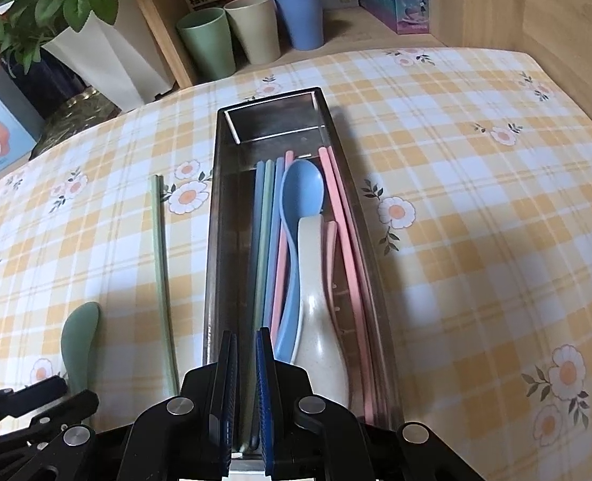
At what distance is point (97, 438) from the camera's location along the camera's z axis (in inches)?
2.26

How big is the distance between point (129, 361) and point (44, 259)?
177 mm

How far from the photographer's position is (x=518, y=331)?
0.579ft

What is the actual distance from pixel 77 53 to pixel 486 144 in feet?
1.63

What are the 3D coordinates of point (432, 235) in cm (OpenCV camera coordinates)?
(10.0, -0.5, 22.5)

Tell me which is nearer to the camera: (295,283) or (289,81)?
(295,283)

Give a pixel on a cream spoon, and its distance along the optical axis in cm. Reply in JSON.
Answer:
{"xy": [316, 315], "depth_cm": 18.2}

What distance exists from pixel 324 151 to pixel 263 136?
2.67 inches

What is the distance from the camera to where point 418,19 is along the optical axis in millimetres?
441

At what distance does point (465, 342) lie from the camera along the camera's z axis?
0.18m

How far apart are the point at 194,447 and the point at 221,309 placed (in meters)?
0.12

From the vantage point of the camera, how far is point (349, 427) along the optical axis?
69 mm

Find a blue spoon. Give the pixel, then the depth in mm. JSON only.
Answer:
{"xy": [300, 208], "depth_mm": 242}

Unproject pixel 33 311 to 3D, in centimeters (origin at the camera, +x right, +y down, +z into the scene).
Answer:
(-24.8, 6.5, 23.7)

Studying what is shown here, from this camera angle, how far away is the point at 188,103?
1.235 feet

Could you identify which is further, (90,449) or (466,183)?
(466,183)

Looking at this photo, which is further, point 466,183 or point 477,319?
point 466,183

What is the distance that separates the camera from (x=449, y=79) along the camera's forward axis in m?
0.34

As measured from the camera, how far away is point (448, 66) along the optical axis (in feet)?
1.17
